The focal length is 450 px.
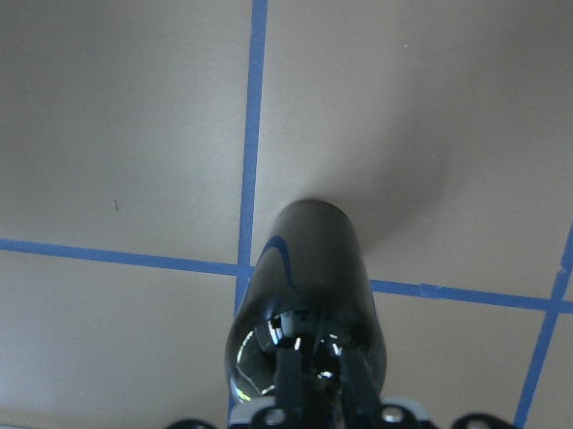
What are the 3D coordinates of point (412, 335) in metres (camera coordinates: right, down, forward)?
(0.101, 0.097, 0.358)

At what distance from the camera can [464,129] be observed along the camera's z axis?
306 millimetres

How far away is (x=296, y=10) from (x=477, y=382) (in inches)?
12.55

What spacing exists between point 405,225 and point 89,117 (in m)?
0.25

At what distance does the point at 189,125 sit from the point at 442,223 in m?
0.20

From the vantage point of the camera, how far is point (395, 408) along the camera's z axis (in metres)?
0.12

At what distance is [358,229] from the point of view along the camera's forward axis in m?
0.34

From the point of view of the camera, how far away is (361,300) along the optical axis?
0.645ft

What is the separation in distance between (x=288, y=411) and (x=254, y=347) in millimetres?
63

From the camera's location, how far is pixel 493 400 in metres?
0.37

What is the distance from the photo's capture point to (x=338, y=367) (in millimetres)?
170

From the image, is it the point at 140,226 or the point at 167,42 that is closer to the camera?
the point at 167,42

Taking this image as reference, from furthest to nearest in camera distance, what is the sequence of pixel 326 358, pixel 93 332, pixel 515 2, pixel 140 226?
pixel 93 332 > pixel 140 226 > pixel 515 2 > pixel 326 358

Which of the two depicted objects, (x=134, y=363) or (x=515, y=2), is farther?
(x=134, y=363)

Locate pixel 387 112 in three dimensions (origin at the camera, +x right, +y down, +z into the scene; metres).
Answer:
(0.070, -0.070, 0.308)

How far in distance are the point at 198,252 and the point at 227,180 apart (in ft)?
0.21

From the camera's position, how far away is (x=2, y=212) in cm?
35.9

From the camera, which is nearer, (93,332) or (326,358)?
(326,358)

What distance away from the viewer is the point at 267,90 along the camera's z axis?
311 mm

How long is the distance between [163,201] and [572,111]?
295mm

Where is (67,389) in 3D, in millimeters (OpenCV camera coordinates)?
(-199, 159, 407)

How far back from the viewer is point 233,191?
0.34m

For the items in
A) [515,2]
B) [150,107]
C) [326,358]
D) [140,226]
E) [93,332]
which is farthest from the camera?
[93,332]
